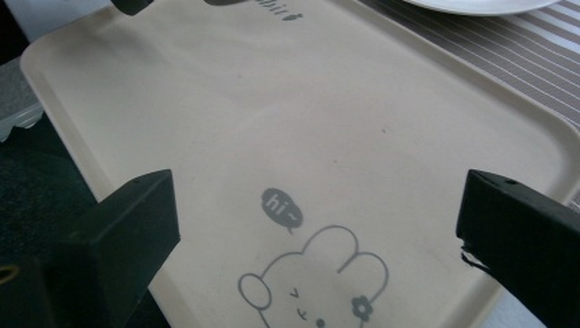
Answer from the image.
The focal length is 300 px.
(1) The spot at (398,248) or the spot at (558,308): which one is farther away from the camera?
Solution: the spot at (398,248)
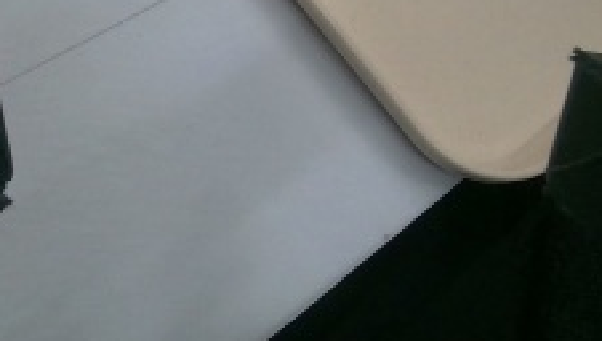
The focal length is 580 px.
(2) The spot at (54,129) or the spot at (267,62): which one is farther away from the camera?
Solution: the spot at (267,62)
